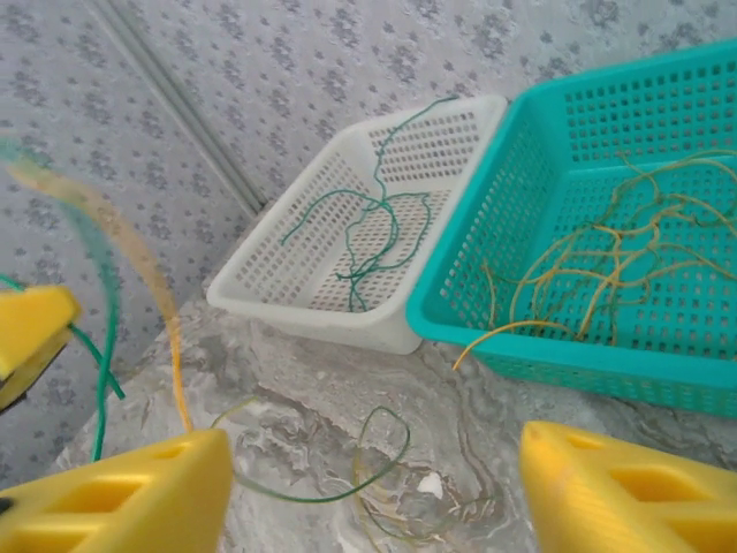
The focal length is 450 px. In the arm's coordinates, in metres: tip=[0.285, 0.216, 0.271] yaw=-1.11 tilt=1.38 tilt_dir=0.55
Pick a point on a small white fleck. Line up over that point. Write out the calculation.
Small white fleck: at (431, 484)
Going straight down, the gripper lands: below the image
Gap right in the image ≈ -0.070 m
Gap up in the image ≈ 0.125 m
Image right, in the arm's axes = (cos(yaw), sin(yaw)) = (cos(-1.11), sin(-1.11)) = (0.445, -0.896)
Image up, in the arm's axes = (-sin(yaw), cos(yaw)) = (0.896, 0.445)
Move = gap right × image right + gap up × image up = -0.070 × (0.445, -0.896) + 0.125 × (0.896, 0.445) = (0.081, 0.118) m
Target = tip + move = (0.285, 0.216) + (0.081, 0.118) = (0.366, 0.334) m
Distance to move = √(0.081² + 0.118²) = 0.143 m
Lined up before the move (within 0.02 m)? 0.143 ≥ 0.02, so no
